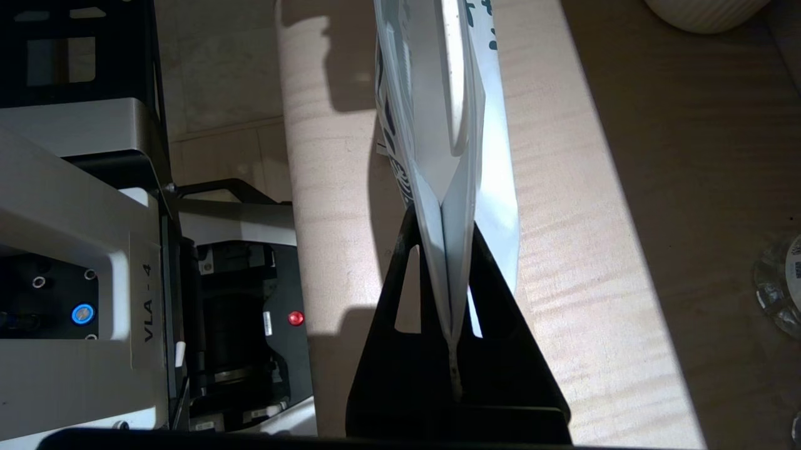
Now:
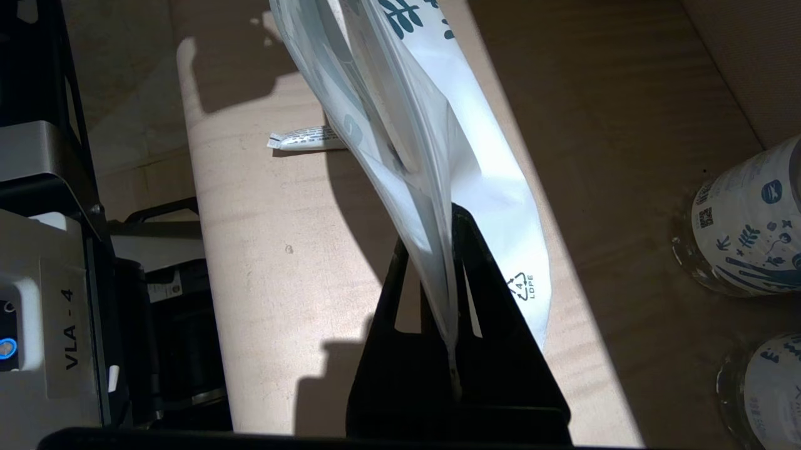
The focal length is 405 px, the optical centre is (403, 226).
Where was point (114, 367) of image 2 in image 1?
[181, 343]
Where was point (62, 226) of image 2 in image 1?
[145, 202]
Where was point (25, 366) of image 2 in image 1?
[113, 335]
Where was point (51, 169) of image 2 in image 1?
[138, 145]
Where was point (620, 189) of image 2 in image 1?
[707, 228]
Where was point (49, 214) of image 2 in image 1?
[134, 188]
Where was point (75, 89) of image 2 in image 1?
[158, 68]
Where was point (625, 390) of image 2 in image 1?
[701, 425]
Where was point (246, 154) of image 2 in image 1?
[350, 157]
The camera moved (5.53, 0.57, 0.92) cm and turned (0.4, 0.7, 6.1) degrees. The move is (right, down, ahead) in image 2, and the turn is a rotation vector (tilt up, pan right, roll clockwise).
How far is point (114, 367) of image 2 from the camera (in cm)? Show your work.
In image 1: (181, 343)
Lens distortion: small
Without the rotation = (181, 343) rotated by (-0.4, -0.7, -6.1) degrees = (188, 370)
Parallax in x = 188 − 114 = 74 px
Pixels from centre = 188 − 403 = -215 px
Depth = (focal length × move right − pixels from centre × move ahead) ÷ parallax = (405 × 5.53 − (-215) × 0.92) ÷ 74 = (2239.65 − (-197.8)) ÷ 74 = 2437.45 ÷ 74 = 32.9 cm
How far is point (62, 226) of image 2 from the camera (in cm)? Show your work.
In image 1: (145, 202)
Lens distortion: small
Without the rotation = (145, 202) rotated by (-0.4, -0.7, -6.1) degrees = (137, 233)
Parallax in x = 137 − 62 = 75 px
Pixels from centre = 137 − 403 = -266 px
Depth = (focal length × move right − pixels from centre × move ahead) ÷ parallax = (405 × 5.53 − (-266) × 0.92) ÷ 75 = (2239.65 − (-244.72)) ÷ 75 = 2484.37 ÷ 75 = 33.1 cm
